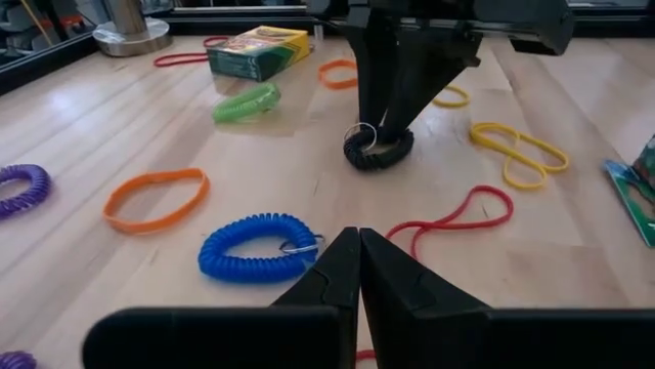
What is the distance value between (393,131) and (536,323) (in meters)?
0.204

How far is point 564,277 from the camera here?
154 mm

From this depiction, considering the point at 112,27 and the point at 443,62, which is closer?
the point at 443,62

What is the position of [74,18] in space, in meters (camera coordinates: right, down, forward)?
(-1.939, -1.278, 2.484)

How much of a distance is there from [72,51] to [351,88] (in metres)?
0.388

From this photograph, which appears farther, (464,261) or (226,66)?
(226,66)

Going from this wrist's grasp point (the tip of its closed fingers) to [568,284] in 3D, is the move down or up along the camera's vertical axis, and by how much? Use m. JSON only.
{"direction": "down", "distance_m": 0.025}

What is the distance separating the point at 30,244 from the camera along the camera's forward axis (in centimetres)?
18.6

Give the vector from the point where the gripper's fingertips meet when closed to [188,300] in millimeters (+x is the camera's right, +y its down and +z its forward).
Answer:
(-76, 34, 44)

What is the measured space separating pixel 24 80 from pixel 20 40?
8.537ft

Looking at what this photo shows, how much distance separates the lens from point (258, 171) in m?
0.228

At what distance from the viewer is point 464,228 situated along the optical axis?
7.02 inches

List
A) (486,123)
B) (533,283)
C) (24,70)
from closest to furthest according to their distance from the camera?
(533,283) → (486,123) → (24,70)

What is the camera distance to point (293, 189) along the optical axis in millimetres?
212

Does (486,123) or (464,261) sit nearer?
(464,261)

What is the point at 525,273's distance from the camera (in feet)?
0.512

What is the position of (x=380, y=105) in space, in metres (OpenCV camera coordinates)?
(0.037, -0.062, 0.247)

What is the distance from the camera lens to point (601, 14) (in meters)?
0.412

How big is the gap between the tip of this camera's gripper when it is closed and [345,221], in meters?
0.078

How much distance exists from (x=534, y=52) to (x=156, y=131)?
0.936 ft

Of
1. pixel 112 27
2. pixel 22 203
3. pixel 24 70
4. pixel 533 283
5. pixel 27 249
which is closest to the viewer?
pixel 533 283

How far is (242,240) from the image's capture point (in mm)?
177

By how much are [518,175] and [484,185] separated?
26 millimetres

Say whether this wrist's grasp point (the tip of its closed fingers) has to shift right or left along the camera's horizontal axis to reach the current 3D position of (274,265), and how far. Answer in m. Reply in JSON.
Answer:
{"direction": "left", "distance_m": 0.036}

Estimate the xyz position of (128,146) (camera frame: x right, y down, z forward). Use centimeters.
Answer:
(-16.2, -3.3, 26.4)

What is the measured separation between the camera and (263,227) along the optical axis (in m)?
0.179

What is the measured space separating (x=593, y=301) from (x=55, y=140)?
1.250 feet
